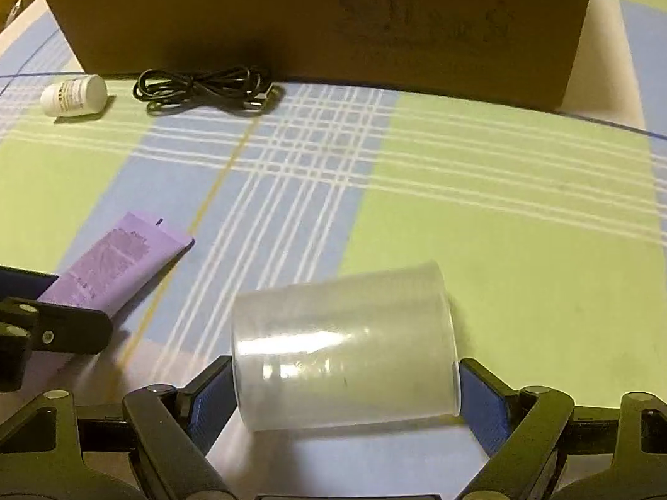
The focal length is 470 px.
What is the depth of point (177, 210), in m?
0.226
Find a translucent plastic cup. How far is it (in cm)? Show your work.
Pixel: (346, 347)
Endpoints: (234, 367), (455, 339)
Size in pixels = sqrt((455 - 234)**2 + (367 - 339)**2) = 223 px
True size ~ 6.4 cm
Depth = focal length * true size / size in pixels = 470 * 6.4 / 223 = 13.5 cm
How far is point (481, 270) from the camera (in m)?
0.192
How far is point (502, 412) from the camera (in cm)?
9.9
